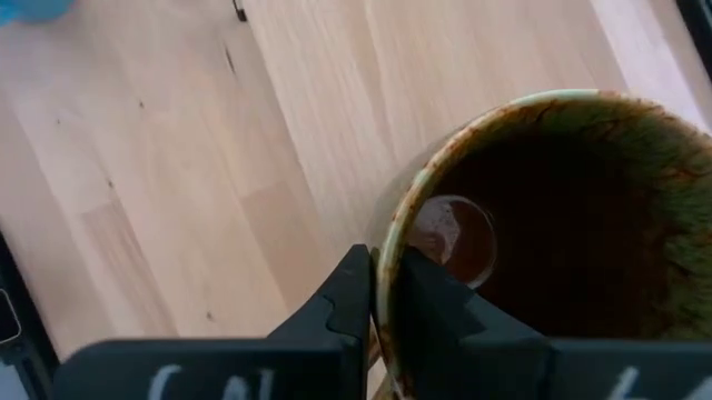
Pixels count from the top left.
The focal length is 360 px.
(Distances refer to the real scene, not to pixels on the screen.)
Question: I'd like to know the distance between pixel x=576, y=313 and pixel x=695, y=236. A rough figure will do.
Answer: 0.05 m.

Question: What's the range from the camera to pixel x=576, y=313? A rough figure will do.
Answer: 0.14 m.

Question: What is the distance between the camera and pixel x=17, y=289? A rough figure will do.
Answer: 0.30 m.

Question: For my depth test, please say which of pixel x=695, y=236 and pixel x=673, y=385 is the farther object.
Answer: Pixel x=695, y=236.

